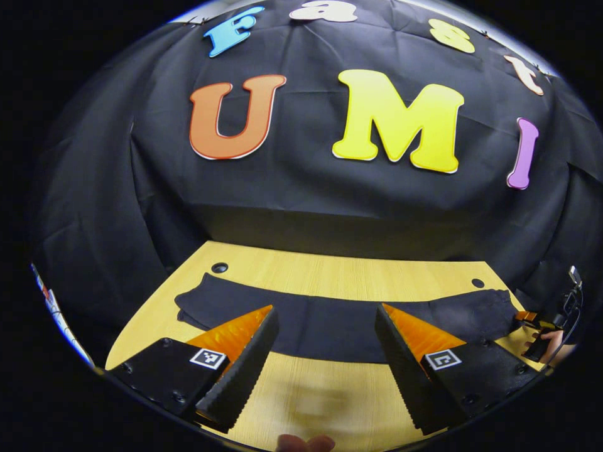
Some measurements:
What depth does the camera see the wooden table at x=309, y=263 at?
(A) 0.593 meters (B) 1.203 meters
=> A
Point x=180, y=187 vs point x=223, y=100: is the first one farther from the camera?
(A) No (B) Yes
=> B
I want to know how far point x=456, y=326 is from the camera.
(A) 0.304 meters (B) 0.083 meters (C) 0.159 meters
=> A
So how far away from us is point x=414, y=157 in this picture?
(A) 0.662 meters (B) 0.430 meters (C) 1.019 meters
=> B
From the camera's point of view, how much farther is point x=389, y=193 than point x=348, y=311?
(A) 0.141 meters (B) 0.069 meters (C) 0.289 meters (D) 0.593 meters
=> B
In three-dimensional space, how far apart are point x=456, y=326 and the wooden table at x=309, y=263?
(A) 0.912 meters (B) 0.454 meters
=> B
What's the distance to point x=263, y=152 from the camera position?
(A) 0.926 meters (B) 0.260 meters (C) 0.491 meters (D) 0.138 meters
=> C
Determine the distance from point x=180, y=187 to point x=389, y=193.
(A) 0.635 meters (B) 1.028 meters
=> A
